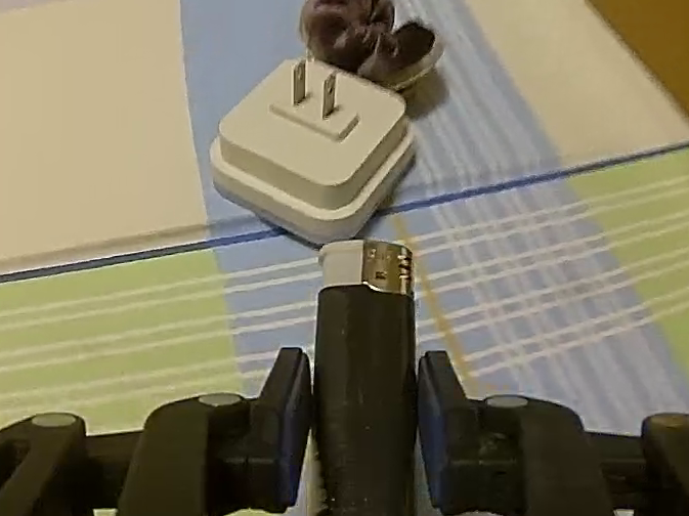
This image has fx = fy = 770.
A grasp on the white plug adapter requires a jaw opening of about 6.4 centimeters.
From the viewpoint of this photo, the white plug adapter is 26.6 centimeters away.
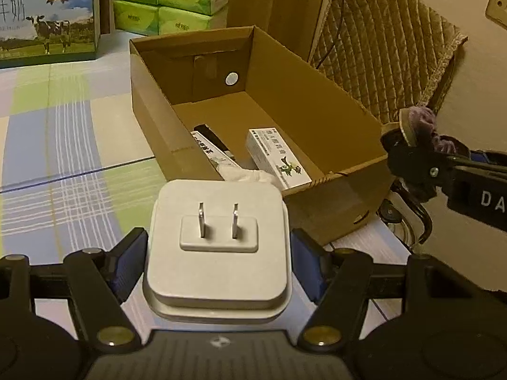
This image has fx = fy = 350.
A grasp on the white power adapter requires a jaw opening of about 5.3 centimeters.
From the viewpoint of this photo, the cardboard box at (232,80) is 60.2 centimeters away.
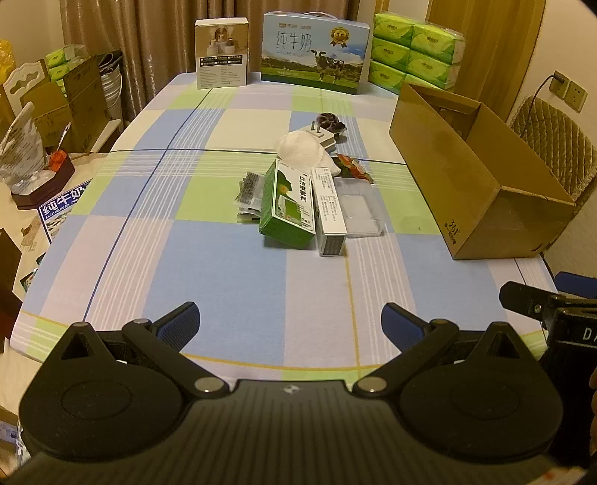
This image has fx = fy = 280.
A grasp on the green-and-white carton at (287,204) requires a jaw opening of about 6.1 centimeters.
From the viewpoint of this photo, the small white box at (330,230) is 29.5 centimeters away.
